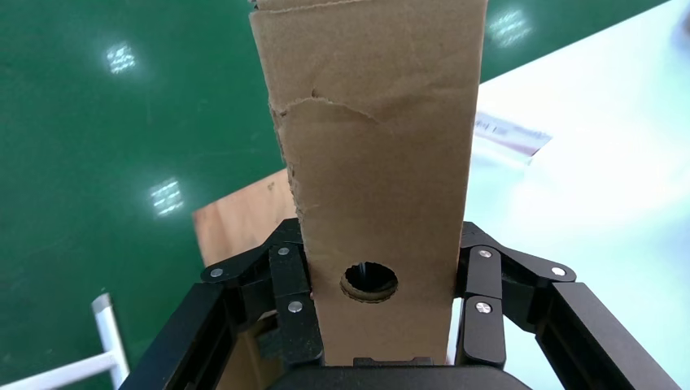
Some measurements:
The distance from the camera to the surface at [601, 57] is 584 mm.
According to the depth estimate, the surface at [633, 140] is 546 mm from the camera.
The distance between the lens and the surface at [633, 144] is 546 mm.
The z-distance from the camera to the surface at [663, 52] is 563 mm.
